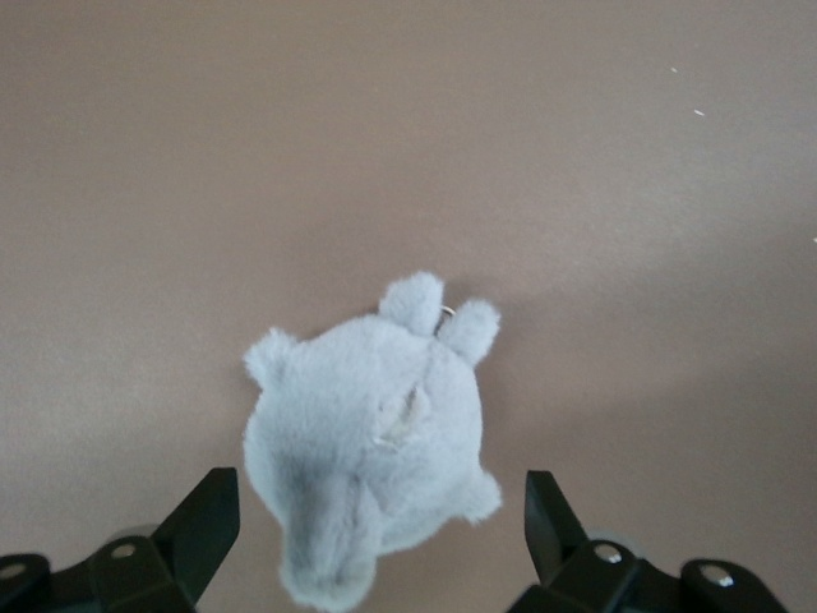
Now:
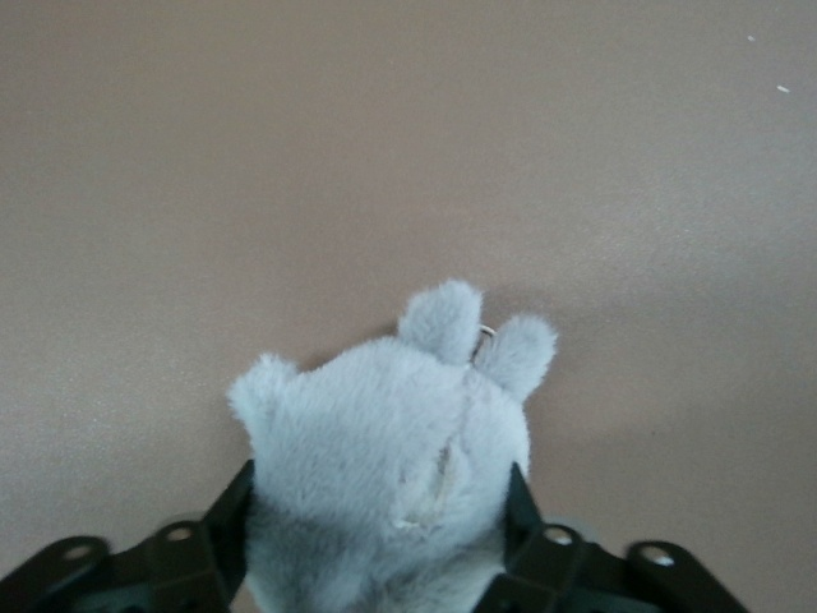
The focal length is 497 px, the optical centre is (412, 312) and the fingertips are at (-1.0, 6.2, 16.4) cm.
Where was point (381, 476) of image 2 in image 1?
[365, 406]
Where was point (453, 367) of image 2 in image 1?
[421, 337]
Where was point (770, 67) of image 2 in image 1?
[689, 94]
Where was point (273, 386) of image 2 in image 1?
[281, 351]
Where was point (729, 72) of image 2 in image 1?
[655, 98]
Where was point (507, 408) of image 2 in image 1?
[461, 367]
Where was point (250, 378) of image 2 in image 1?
[262, 346]
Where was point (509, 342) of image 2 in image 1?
[464, 320]
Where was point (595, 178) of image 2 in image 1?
[542, 186]
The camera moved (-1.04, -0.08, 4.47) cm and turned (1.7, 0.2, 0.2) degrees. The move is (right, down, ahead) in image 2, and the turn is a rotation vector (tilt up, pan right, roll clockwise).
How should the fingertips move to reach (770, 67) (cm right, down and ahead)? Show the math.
In image 1: (689, 94)
Lens distortion: small
With the camera's turn undone = (689, 94) rotated by (-1.7, -0.2, -0.2) degrees = (683, 111)
Parallax in x = 683 - 770 = -87 px
Pixels from centre = 683 - 412 = 271 px
Depth = (focal length * move right - pixels from centre * move ahead) / parallax = (497 * (-1.04) - 271 * 4.47) / (-87) = (-516.88 - 1211.37) / (-87) = -1728.25 / (-87) = 19.9 cm
Right of the camera ≈ 14.5 cm
Down from the camera ≈ -9.9 cm
From the fingertips = (right, down, depth) - fingertips = (14.5, -9.9, 19.9) - (-1.0, 6.2, 16.4) = (15.5, -16.1, 3.5) cm
Would the fingertips close on that exact spot? no
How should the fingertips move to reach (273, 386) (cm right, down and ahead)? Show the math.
In image 1: (281, 351)
Lens distortion: small
With the camera's turn undone = (281, 351) rotated by (-1.7, -0.2, -0.2) degrees = (279, 366)
Parallax in y = 366 - 386 = -20 px
Pixels from centre = 366 - 312 = 54 px
Depth = (focal length * move down - pixels from centre * move ahead) / parallax = (497 * (-0.08) - 54 * 4.47) / (-20) = (-39.76 - 241.38) / (-20) = -281.14 / (-20) = 14.1 cm
Right of the camera = (x - centre x) * depth / focal length = (273 - 412) * 14.1 / 497 = -3.9 cm
Down from the camera = (y - centre y) * depth / focal length = (386 - 312) * 14.1 / 497 = 2.1 cm
From the fingertips = (right, down, depth) - fingertips = (-3.9, 2.1, 14.1) - (-1.0, 6.2, 16.4) = (-2.9, -4.1, -2.3) cm
Would the fingertips close on that exact spot? no
